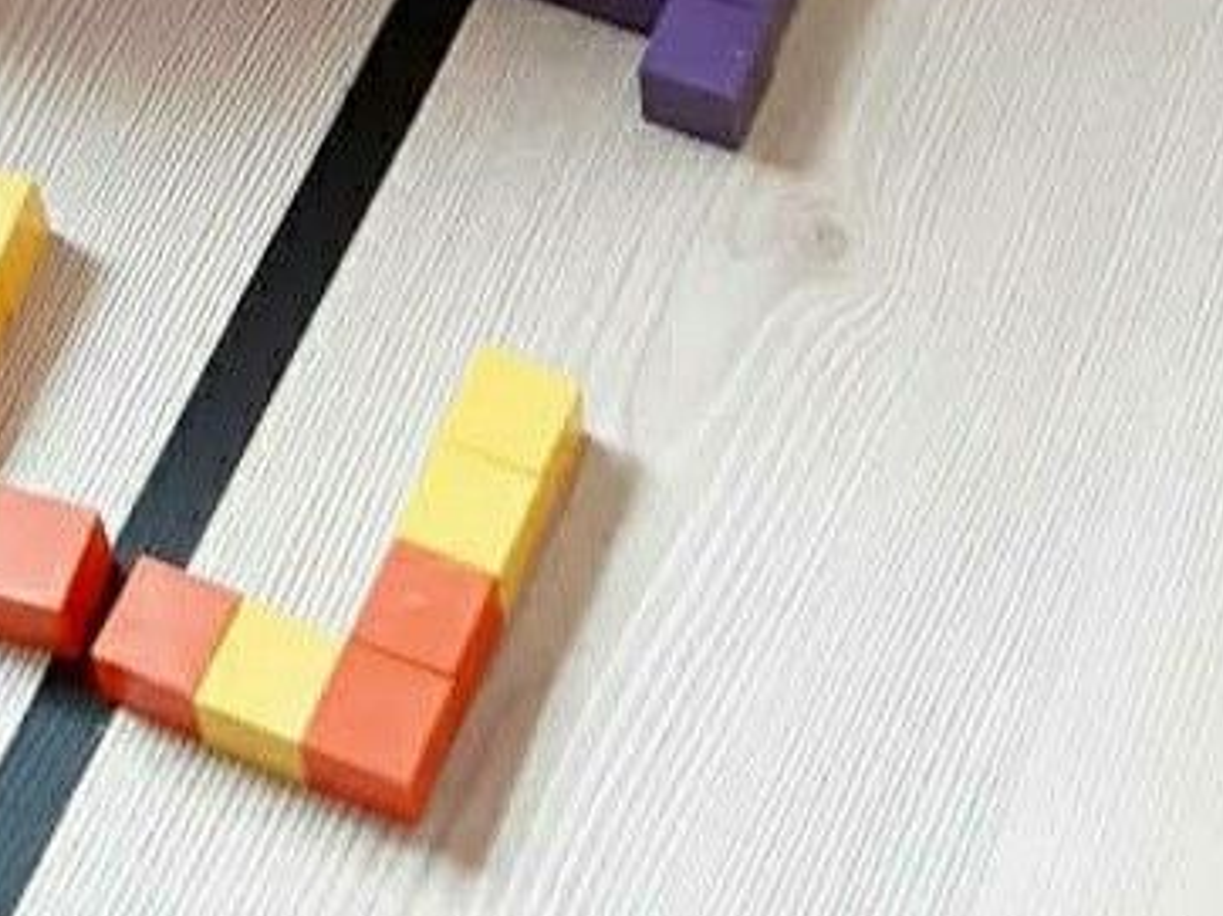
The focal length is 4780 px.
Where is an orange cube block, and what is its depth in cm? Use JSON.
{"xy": [35, 572], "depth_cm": 83.4}
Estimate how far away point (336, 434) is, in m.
0.86
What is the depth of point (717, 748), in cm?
82.5
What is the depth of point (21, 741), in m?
0.84
